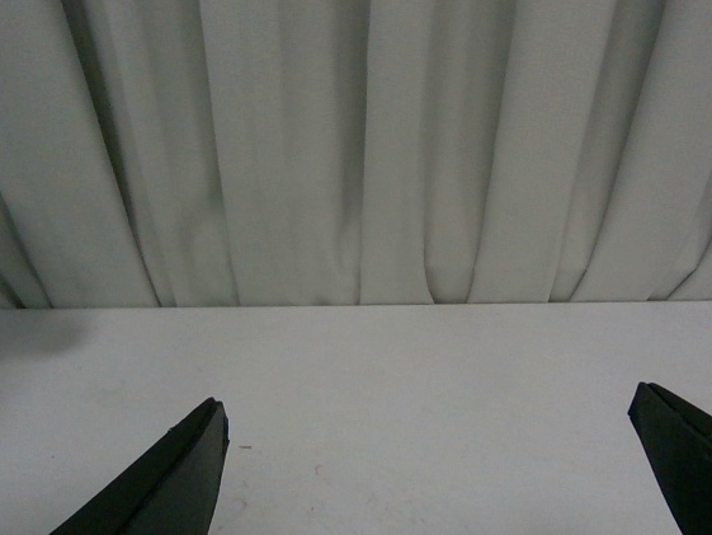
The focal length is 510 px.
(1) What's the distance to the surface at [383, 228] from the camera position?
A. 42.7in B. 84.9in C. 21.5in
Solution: C.
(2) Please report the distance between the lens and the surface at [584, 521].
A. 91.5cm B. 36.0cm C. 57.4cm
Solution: B.
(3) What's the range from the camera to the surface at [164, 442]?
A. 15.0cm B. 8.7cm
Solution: B.
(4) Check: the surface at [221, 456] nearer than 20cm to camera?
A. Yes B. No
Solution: A.
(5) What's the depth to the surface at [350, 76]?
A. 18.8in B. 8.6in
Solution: A.
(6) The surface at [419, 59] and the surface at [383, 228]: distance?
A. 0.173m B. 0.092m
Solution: A.
